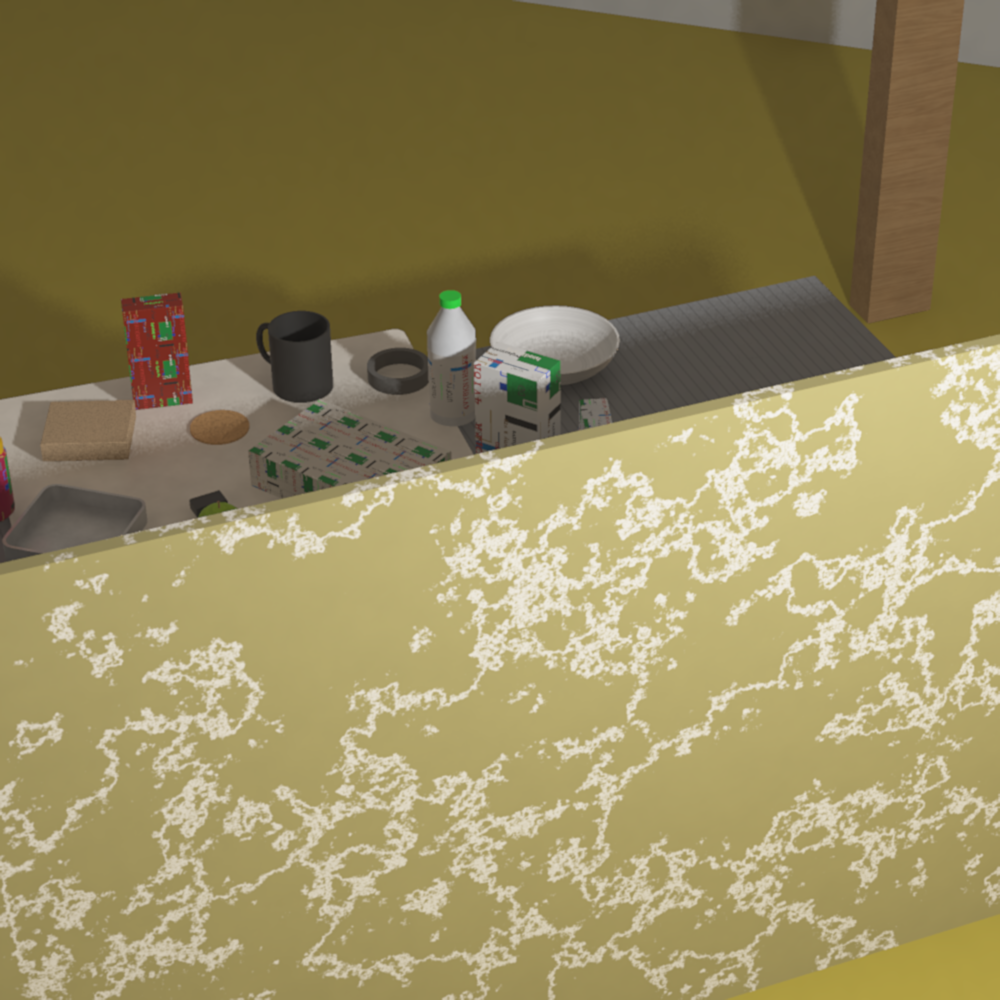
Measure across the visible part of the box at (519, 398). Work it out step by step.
True size ≈ 11.7 cm
Edge pixels: (475, 398), (560, 398)
Size in pixels = 560 − 475 = 85 px
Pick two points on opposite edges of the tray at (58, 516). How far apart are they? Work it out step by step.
True size ≈ 17.4 cm
Edge pixels: (11, 527), (139, 498)
Size in pixels = √((139 − 11)² + (527 − 498)²) = 131 px
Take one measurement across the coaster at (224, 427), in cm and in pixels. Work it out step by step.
True size ≈ 8.5 cm
Edge pixels: (190, 427), (249, 427)
Size in pixels = 249 − 190 = 59 px
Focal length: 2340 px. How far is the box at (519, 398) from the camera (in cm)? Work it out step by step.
Depth = focal length × true size / size in pixels = 2340 × 11.7 / 85 = 322.1 cm
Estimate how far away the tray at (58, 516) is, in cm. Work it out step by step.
Depth = focal length × true size / size in pixels = 2340 × 17.4 / 131 = 310.8 cm
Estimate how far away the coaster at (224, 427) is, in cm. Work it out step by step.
Depth = focal length × true size / size in pixels = 2340 × 8.5 / 59 = 337.1 cm
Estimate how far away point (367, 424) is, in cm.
325.8
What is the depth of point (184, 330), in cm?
334.2
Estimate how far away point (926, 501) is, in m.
2.934
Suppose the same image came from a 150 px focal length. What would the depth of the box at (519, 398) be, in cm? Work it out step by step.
Depth = focal length × true size / size in pixels = 150 × 11.7 / 85 = 20.6 cm
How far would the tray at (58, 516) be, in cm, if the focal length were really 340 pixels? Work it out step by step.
Depth = focal length × true size / size in pixels = 340 × 17.4 / 131 = 45.2 cm
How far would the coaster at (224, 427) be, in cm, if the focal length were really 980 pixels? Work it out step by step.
Depth = focal length × true size / size in pixels = 980 × 8.5 / 59 = 141.2 cm
